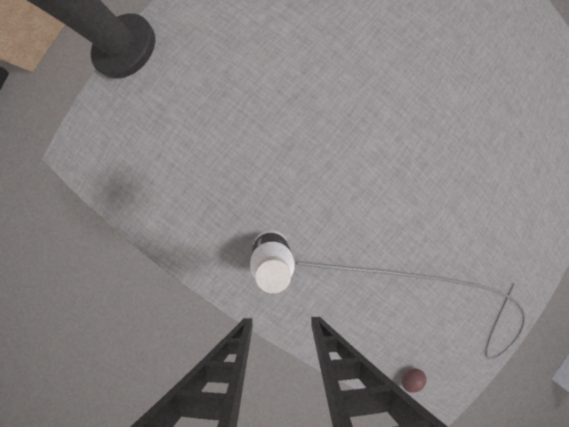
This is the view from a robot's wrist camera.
the bottle at column 271, row 261 or the ball at column 413, row 380 nearer to camera Looking at the bottle at column 271, row 261 and the ball at column 413, row 380, what sits nearer the lens is the bottle.
Is pixel column 28, row 264 nearer to the camera than pixel column 518, row 103, or the other way round? Of pixel column 518, row 103 and pixel column 28, row 264, the camera is closer to pixel column 518, row 103.
What's the depth of pixel column 382, row 231 in this frame, in millimetres? A rough figure will do. Pixel column 382, row 231 is at a depth of 360 mm.
which one is more distant pixel column 76, row 108 or pixel column 62, row 399 Of pixel column 76, row 108 and pixel column 62, row 399, the one sitting further away is pixel column 62, row 399.
Give me the depth of pixel column 60, row 347. [millimetres] A rough figure will do. From the lens, pixel column 60, row 347 is about 1158 mm away.
Quick one: depth of pixel column 94, row 342, in millimetres? A rough figure will do. Pixel column 94, row 342 has a depth from the camera of 1166 mm.
